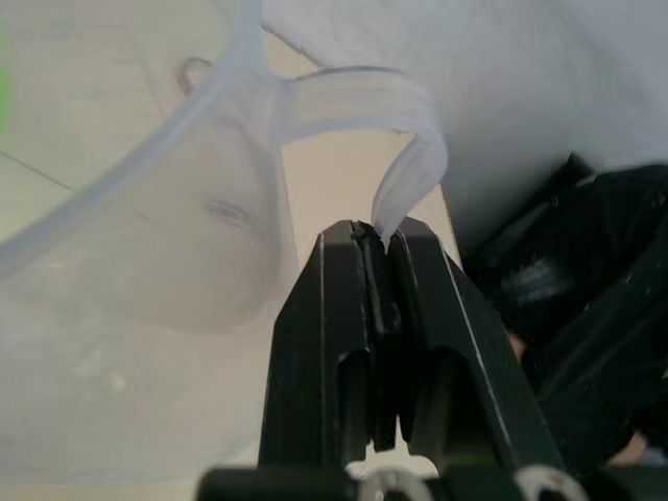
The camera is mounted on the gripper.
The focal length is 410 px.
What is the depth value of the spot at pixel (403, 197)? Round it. 8 centimeters
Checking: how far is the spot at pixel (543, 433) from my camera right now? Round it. 6 centimeters
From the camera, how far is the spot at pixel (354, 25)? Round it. 54 centimeters
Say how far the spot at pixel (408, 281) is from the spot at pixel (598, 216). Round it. 89 centimeters
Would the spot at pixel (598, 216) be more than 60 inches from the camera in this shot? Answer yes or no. No
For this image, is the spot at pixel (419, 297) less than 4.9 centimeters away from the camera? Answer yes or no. No
